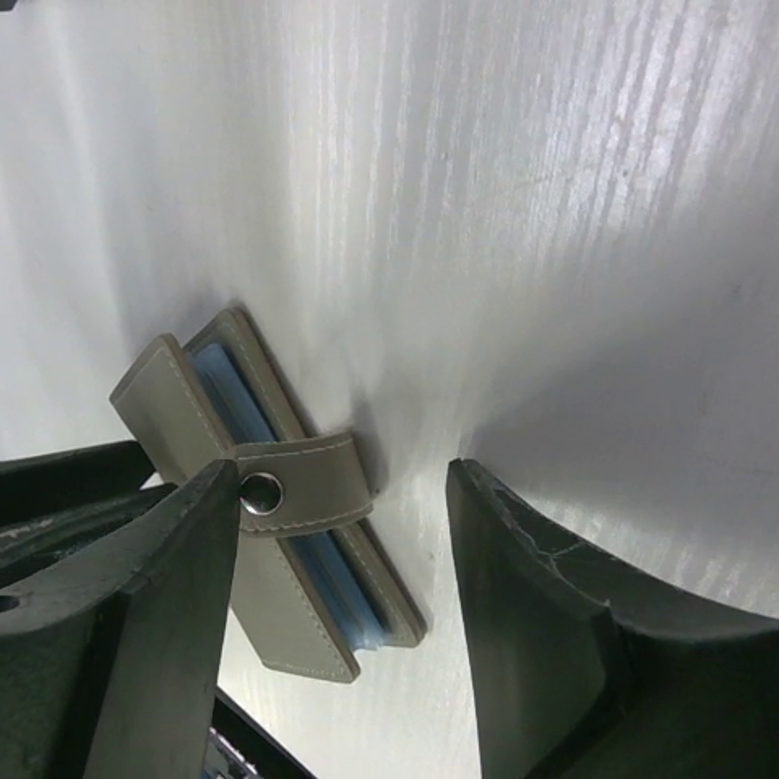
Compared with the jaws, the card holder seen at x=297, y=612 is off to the left.
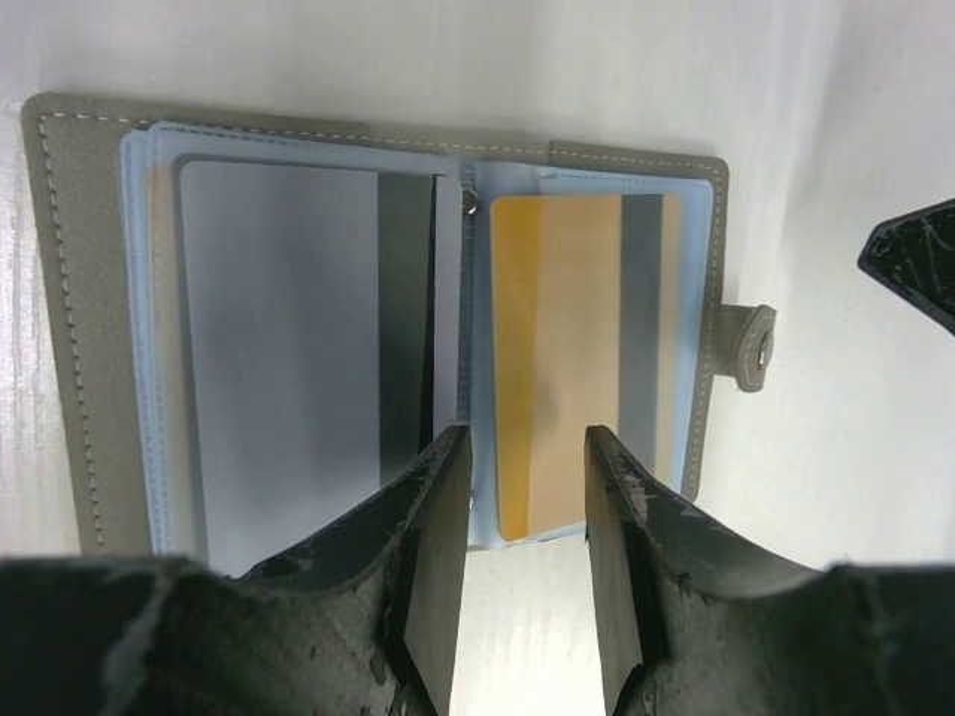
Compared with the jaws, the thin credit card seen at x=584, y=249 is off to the right.
